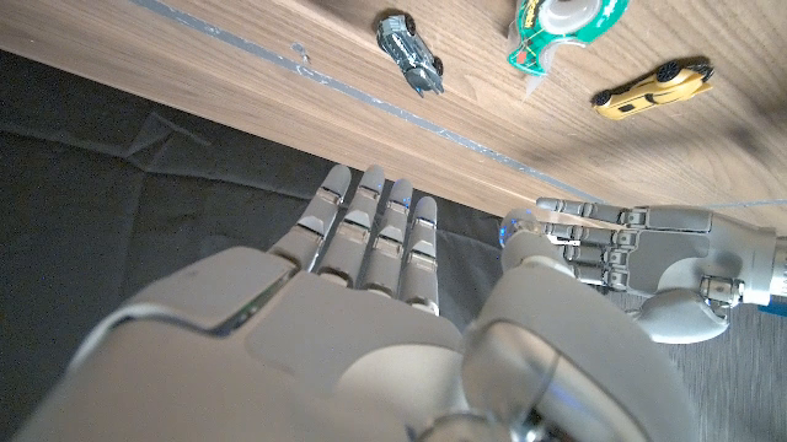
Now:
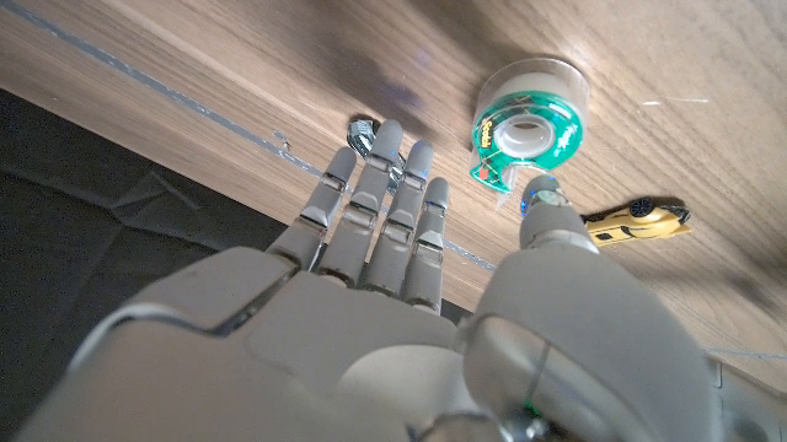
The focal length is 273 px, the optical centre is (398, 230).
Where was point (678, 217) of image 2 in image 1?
[701, 76]
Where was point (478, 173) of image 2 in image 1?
[516, 58]
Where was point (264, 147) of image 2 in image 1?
[281, 65]
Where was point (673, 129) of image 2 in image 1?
out of view
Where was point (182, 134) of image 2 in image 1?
[186, 62]
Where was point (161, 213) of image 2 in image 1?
[176, 154]
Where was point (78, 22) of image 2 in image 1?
out of view
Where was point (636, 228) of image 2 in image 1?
[659, 94]
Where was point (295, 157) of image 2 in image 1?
[314, 71]
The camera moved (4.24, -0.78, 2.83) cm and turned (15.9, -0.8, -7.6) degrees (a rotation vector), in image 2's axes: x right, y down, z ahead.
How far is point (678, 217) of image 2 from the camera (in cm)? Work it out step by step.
Match in image 1: (701, 76)
Lens distortion: small, but non-square pixels can throw off triangulation
Depth by eye ~ 17.6 cm
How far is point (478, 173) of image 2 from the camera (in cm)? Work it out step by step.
Match in image 1: (516, 58)
Lens distortion: small, but non-square pixels can throw off triangulation
Depth by eye ~ 18.4 cm
